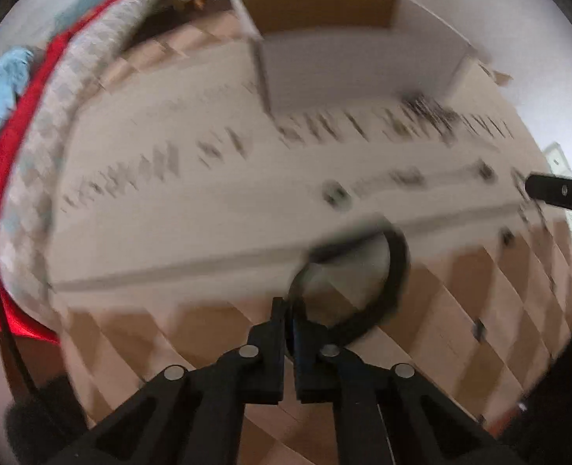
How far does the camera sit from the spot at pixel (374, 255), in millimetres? 132 mm
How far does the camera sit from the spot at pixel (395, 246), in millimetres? 116 mm
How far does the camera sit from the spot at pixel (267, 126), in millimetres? 161 mm
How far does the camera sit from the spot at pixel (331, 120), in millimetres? 160 mm
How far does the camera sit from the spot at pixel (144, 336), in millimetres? 126 mm
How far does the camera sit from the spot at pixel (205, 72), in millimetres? 187 mm
